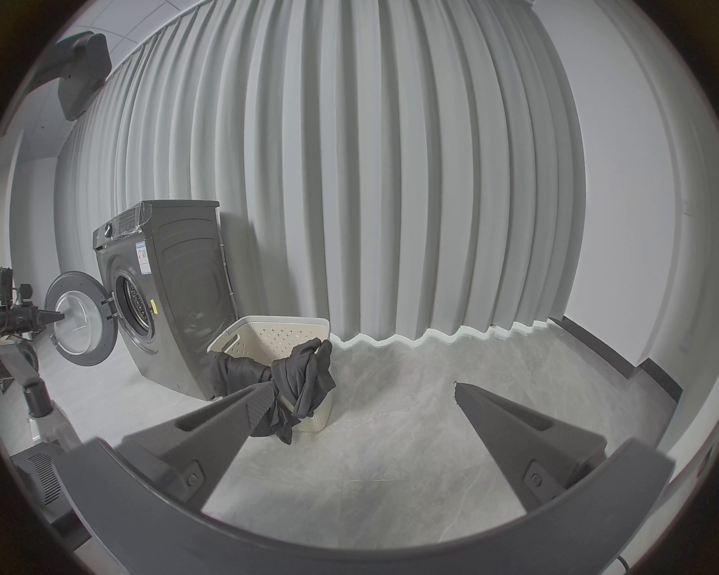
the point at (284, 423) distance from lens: 46.8 centimetres
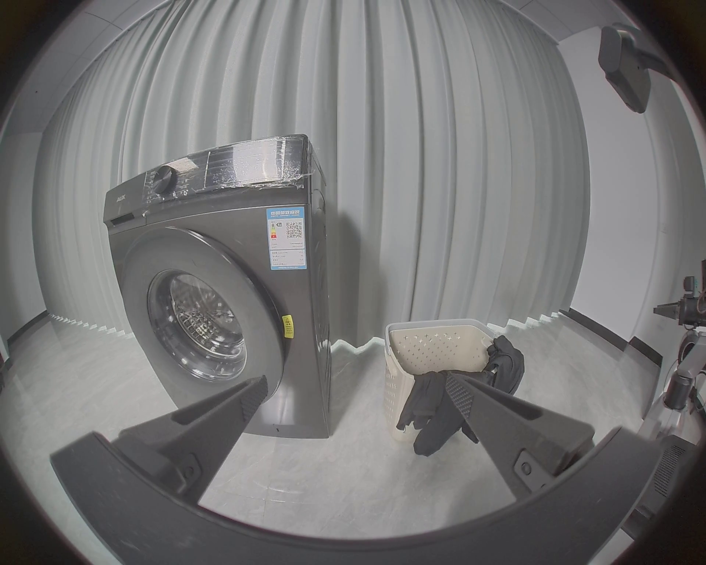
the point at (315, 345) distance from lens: 39.4 centimetres
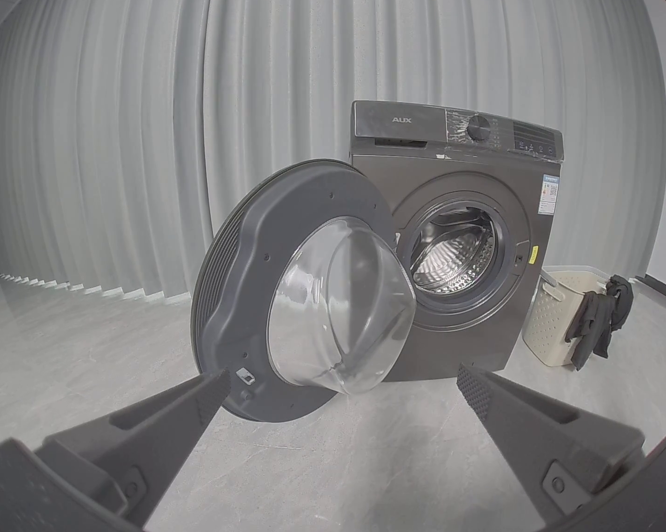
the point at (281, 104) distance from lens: 87.6 centimetres
